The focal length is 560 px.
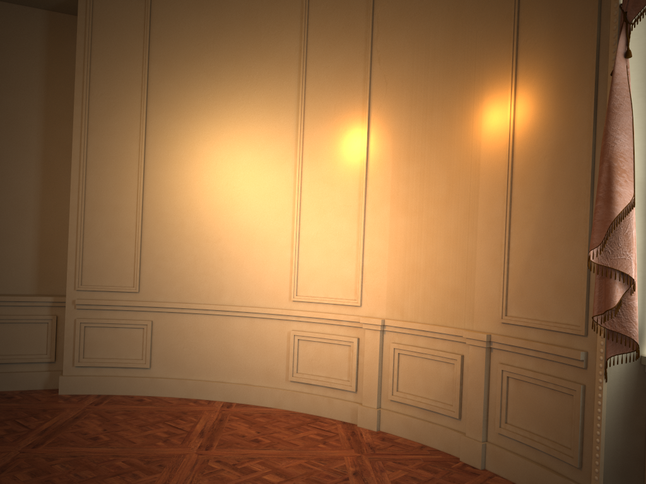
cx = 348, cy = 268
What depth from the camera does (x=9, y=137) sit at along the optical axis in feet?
17.9

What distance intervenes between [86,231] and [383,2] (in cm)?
336

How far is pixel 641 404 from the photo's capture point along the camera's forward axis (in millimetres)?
2934

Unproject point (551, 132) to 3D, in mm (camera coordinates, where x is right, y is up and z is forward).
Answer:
(1201, 807, 3323)

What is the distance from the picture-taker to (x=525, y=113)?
3515 mm

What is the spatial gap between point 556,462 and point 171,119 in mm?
4344

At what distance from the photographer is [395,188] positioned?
4.44 metres

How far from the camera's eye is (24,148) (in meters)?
5.51

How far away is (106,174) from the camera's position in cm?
526

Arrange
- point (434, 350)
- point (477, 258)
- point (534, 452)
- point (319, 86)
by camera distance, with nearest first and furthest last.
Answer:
point (534, 452), point (477, 258), point (434, 350), point (319, 86)

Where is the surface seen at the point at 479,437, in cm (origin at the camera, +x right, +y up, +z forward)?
(86, -112, 370)

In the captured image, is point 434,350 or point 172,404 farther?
point 172,404

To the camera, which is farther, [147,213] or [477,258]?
[147,213]

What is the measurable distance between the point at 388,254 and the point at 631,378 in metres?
2.04

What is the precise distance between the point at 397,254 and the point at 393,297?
339mm

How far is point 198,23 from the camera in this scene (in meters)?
5.26

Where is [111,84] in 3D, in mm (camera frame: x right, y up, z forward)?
(-2232, 1722, 5257)

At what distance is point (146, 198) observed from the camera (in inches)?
208

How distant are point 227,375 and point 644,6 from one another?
13.8ft

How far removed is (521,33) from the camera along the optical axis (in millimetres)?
3575

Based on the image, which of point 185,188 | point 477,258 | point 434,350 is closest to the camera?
point 477,258

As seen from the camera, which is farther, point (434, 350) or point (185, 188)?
point (185, 188)

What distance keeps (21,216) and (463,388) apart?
4546mm
